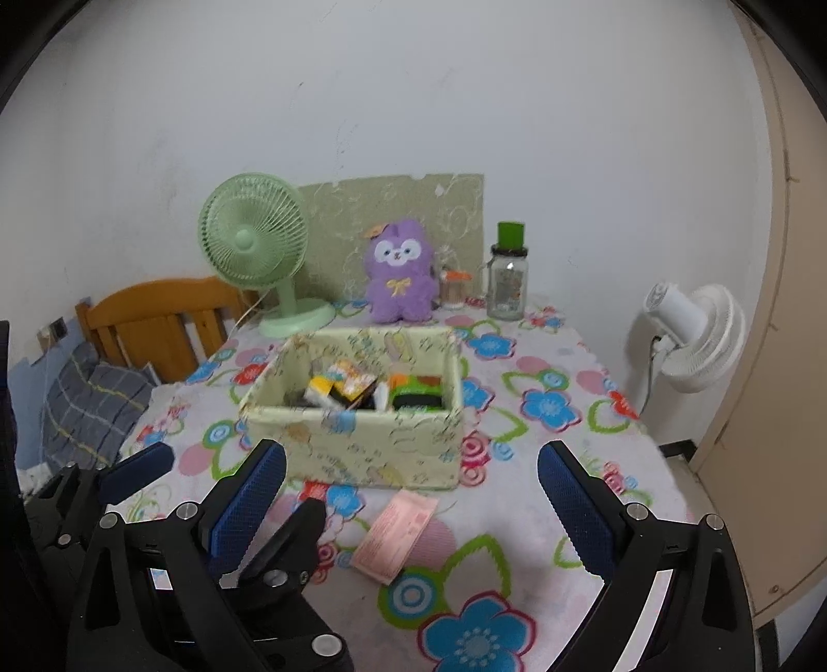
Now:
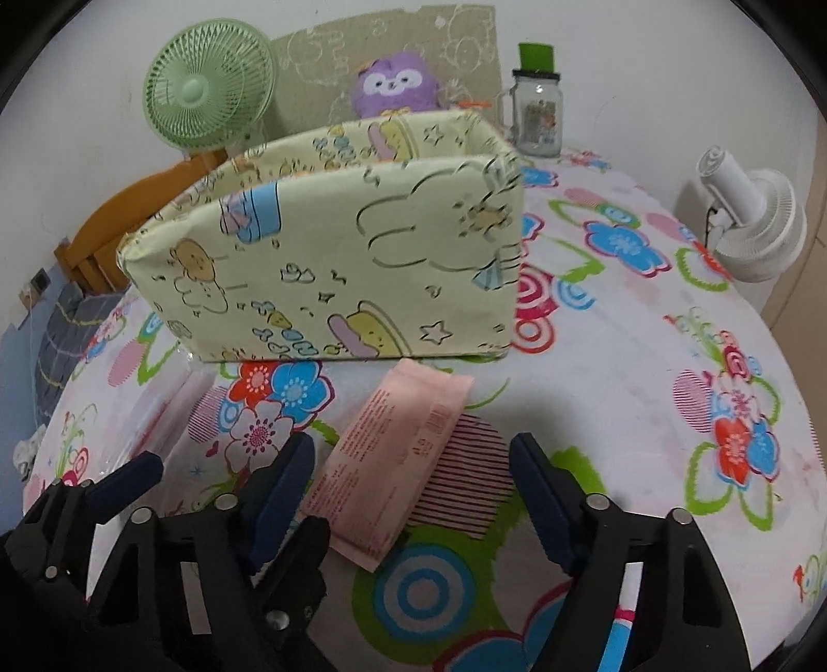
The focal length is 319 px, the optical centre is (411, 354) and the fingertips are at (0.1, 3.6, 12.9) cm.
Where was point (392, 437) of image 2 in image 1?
[397, 526]
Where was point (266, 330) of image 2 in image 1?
[331, 468]
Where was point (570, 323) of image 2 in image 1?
[496, 470]
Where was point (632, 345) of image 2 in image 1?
[532, 480]
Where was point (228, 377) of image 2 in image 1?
[296, 488]
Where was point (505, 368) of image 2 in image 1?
[455, 494]
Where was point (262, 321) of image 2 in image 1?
[330, 464]
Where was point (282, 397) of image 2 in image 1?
[334, 503]
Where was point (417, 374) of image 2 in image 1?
[410, 497]
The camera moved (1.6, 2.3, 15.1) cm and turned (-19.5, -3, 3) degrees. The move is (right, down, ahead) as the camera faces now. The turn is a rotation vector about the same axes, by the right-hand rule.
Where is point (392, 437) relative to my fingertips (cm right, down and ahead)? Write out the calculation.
Same point in image 1: (397, 526)
Lens distortion: too large to triangulate
Depth ≈ 12.5 cm
Right of the camera = (x - centre x) * depth / focal length = (392 - 411) * 12.5 / 319 = -0.7 cm
Down from the camera = (y - centre y) * depth / focal length = (437 - 354) * 12.5 / 319 = 3.3 cm
Offset = (right, down, depth) - fingertips = (-0.7, 3.3, 12.5) - (0.1, 3.6, 12.9) = (-0.8, -0.3, -0.4) cm
Between the fingers? yes
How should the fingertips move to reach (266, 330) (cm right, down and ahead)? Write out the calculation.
Same point in image 1: (331, 468)
Lens distortion: small
Without the rotation = (331, 468) rotated by (19.5, 3, -3) degrees = (356, 358)
Disparity in x = 356 - 266 = 90 px
Pixels from centre = 356 - 411 = -55 px
Depth = (focal length * move right - pixels from centre * move ahead) / disparity = (319 * 1.6 - (-55) * 15.1) / 90 = (510.4 - (-830.5)) / 90 = 1340.9 / 90 = 14.9 cm
Right of the camera ≈ -7.3 cm
Down from the camera ≈ -1.2 cm
Offset = (right, down, depth) - fingertips = (-7.3, -1.2, 14.9) - (0.1, 3.6, 12.9) = (-7.4, -4.8, 2.0) cm
Between the fingers? no
